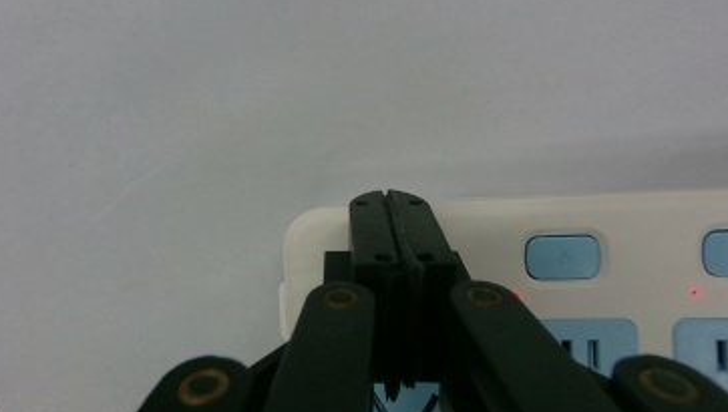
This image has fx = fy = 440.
[request] How far does pixel (173, 133) lie from the point of view of this shot? Give it in mm.
[reply] 156
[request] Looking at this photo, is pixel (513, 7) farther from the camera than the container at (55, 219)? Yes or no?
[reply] Not in the image
[request] i need the depth for the power strip at (630, 258)
Give it in mm.
[reply] 111
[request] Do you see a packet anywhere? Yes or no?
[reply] No
